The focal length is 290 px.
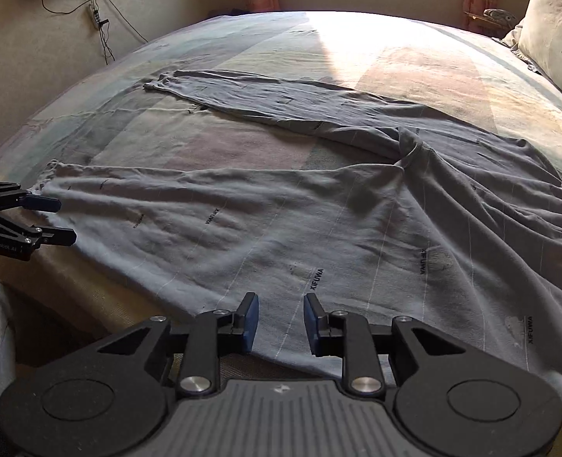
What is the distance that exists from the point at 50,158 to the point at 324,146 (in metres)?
0.562

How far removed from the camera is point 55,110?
0.733m

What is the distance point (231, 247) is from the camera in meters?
0.241

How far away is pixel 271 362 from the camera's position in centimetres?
17.8

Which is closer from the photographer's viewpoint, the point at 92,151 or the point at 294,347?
the point at 294,347

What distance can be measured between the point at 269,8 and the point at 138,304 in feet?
8.868

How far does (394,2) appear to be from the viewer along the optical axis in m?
1.693

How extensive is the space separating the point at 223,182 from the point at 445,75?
0.507 metres

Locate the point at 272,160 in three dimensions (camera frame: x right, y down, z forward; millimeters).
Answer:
(-10, -75, 318)

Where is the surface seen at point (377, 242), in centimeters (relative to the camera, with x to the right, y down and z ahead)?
(7.7, 1.1, 22.3)

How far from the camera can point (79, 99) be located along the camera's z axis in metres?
0.715

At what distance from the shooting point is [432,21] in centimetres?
165.2

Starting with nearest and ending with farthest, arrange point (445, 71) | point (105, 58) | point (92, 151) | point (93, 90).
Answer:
point (92, 151) < point (445, 71) < point (93, 90) < point (105, 58)

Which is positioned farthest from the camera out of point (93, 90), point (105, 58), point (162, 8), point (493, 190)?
point (162, 8)

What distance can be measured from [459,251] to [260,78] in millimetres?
458

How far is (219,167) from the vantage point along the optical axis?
32.7 cm

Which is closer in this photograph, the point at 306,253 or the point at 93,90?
the point at 306,253

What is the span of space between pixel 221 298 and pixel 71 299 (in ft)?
0.608

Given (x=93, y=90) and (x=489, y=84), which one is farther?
(x=93, y=90)

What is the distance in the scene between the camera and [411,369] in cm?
6.2

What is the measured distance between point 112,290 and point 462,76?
2.299ft

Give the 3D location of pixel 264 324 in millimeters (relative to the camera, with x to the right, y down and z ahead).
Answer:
(-12, 67, 194)

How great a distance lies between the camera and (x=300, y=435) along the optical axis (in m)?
0.042
